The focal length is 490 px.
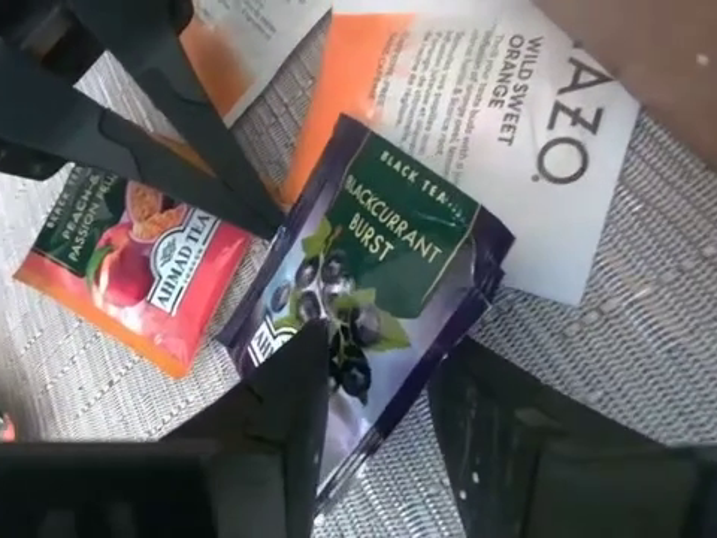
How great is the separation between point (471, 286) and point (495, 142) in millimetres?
36

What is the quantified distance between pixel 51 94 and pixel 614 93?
122 mm

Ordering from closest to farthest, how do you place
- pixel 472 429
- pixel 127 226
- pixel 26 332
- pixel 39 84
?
1. pixel 472 429
2. pixel 39 84
3. pixel 127 226
4. pixel 26 332

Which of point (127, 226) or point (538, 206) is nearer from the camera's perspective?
point (538, 206)

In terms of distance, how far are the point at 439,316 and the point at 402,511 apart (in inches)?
1.89

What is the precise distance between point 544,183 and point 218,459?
9.2cm

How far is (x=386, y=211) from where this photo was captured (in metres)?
0.11

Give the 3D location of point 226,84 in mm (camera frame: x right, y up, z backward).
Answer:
(-43, 59, -155)

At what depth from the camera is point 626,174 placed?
0.10 metres

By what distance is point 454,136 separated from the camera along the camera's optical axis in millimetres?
116

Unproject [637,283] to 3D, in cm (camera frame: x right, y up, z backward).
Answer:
(5.3, -0.3, -9.5)

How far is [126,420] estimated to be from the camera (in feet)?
0.52

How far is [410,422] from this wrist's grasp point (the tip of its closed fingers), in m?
0.02

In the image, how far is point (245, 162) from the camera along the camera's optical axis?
127 mm

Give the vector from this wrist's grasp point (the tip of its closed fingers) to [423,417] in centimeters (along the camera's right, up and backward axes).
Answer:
(0.9, -1.5, -0.2)

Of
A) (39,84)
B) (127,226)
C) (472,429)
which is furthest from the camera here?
(127,226)

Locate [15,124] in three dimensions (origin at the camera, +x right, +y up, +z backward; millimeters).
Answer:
(-77, 32, -105)

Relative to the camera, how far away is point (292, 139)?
140 mm

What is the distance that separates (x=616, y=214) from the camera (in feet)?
0.32

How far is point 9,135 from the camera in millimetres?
105

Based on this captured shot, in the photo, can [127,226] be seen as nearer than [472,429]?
No

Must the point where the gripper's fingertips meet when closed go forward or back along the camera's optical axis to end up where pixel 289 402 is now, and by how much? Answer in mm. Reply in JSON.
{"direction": "back", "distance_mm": 42}

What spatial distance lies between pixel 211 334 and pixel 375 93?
83 millimetres

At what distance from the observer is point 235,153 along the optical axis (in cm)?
12.5

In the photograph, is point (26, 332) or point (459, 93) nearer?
point (459, 93)

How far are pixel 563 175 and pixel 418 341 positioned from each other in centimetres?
4.6

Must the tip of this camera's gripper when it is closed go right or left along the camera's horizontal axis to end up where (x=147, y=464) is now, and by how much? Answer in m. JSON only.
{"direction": "left", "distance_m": 0.020}
